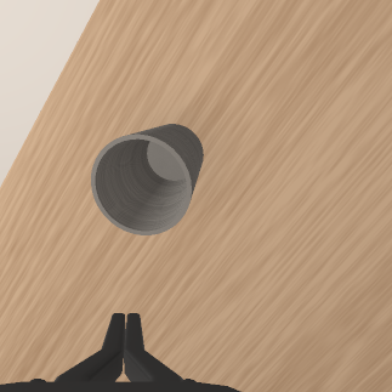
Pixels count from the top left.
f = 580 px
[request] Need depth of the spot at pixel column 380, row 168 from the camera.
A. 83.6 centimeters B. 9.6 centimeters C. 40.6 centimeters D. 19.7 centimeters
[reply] C
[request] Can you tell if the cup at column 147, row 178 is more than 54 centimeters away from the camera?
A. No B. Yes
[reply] A
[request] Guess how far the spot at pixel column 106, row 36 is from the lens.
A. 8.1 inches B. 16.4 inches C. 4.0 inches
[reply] B
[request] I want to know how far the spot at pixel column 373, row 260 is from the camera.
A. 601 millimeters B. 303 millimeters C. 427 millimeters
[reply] C
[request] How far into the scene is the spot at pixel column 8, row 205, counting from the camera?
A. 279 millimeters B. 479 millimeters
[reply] B
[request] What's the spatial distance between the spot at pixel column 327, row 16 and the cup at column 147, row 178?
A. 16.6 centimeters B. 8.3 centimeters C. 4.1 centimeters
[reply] A
